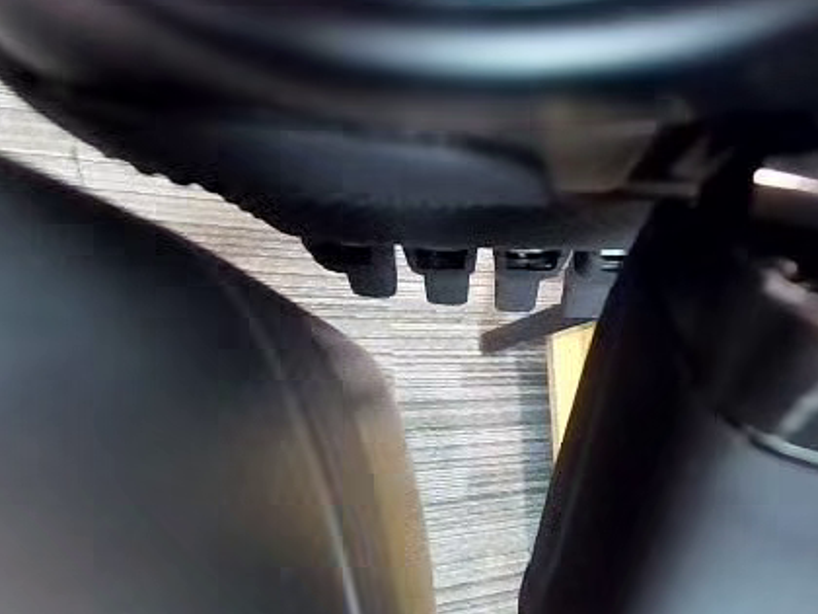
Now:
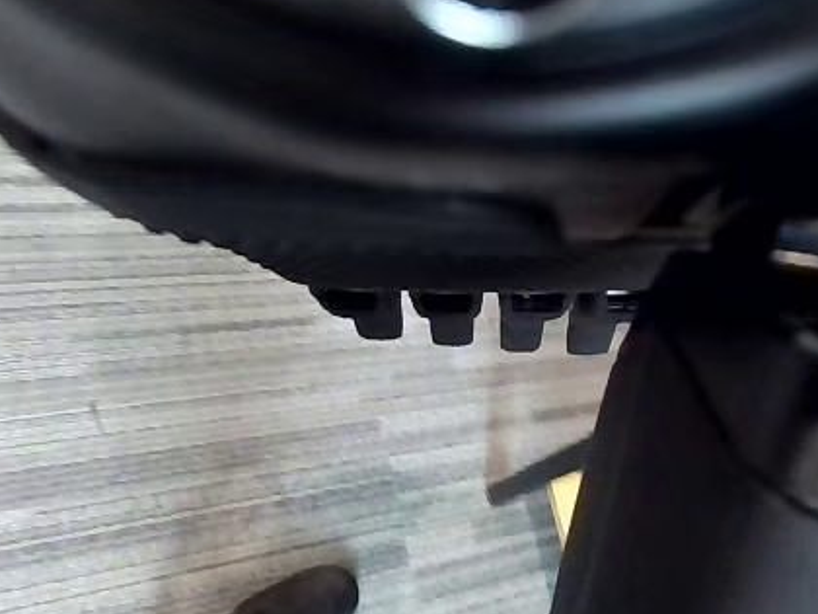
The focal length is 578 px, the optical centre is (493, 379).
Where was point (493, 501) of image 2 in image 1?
[485, 350]
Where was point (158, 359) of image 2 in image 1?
hidden
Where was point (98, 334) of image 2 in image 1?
hidden
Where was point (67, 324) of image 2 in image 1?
hidden
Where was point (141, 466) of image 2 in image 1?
hidden
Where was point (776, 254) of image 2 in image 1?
moved
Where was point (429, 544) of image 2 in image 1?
[415, 378]
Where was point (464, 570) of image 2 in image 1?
[446, 408]
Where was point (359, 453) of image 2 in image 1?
hidden
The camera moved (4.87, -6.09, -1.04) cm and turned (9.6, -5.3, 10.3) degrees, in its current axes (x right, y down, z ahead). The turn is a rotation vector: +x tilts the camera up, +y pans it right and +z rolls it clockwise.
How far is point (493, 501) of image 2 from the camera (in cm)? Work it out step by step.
Match in image 1: (485, 350)
Lens distortion: small
Without the rotation = (485, 350) rotated by (-9.6, 5.3, -10.3) degrees = (542, 444)
Disparity in y = 444 − 501 = -57 px
Pixels from centre = 444 − 379 = 65 px
Depth = (focal length × move down − pixels from centre × move ahead) / disparity = (578 × (-6.09) − 65 × (-1.04)) / (-57) = (-3520.02 − (-67.6)) / (-57) = -3452.42 / (-57) = 60.6 cm
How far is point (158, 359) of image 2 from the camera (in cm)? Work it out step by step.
Match in image 1: hidden, so can't triangulate
Depth by eye ≈ 53.2 cm
